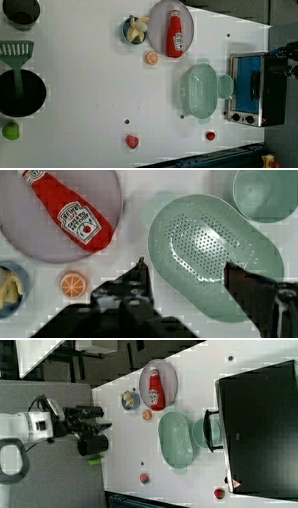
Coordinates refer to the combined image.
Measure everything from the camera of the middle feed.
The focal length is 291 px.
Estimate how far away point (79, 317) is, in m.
0.100
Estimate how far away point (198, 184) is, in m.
0.593
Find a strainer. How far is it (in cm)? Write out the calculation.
Pixel: (215, 253)
Edge pixels: (180, 292), (243, 218)
Apparent span = sqrt((243 - 180)**2 + (292 - 218)**2) = 97 px
Real span ~ 17.8 cm
Depth = focal length * real span / apparent span = 291 * 17.8 / 97 = 53.4 cm
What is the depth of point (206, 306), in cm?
53.6
